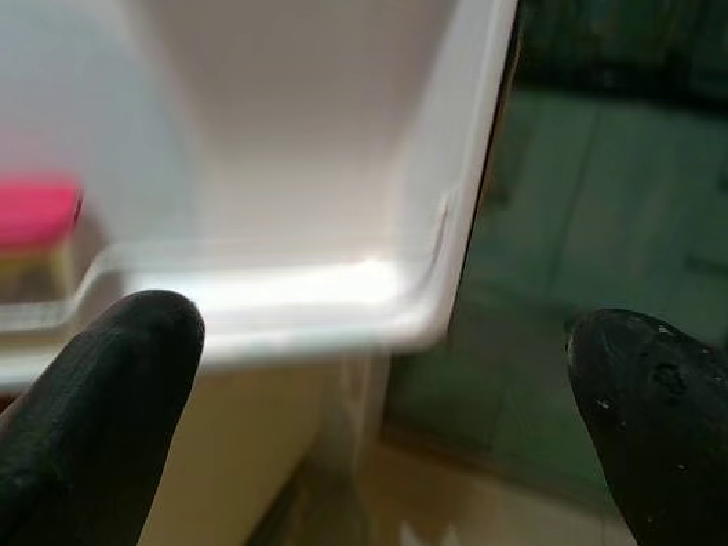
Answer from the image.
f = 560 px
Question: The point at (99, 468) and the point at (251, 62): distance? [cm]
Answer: about 23.2 centimetres

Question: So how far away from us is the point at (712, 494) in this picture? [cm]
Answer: about 6.7 centimetres

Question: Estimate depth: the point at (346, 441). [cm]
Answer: about 101.9 centimetres

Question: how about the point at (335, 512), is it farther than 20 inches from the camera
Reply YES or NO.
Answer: YES

